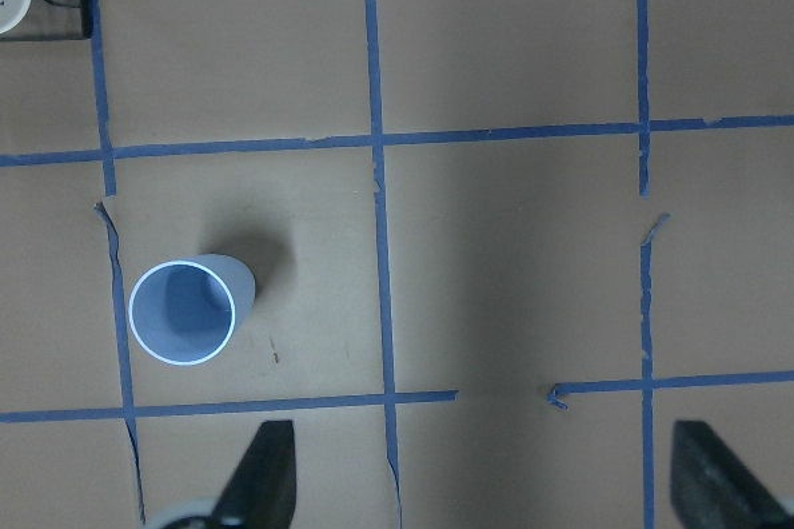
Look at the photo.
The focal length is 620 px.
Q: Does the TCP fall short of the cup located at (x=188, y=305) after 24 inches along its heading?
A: No.
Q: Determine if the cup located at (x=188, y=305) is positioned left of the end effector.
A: Yes.
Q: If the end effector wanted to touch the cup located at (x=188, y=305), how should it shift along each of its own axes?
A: Left by 8.9 inches, down by 2.5 inches and forward by 14.9 inches.
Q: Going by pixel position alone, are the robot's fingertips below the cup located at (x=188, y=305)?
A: Yes.
